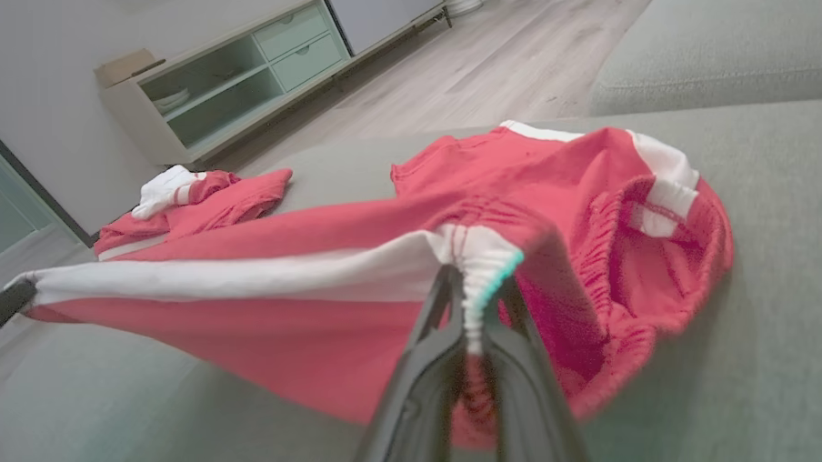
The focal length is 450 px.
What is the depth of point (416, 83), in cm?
216.9
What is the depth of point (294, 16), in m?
2.100
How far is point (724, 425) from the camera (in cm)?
15.7
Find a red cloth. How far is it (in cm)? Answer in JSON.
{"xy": [547, 181], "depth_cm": 29.0}
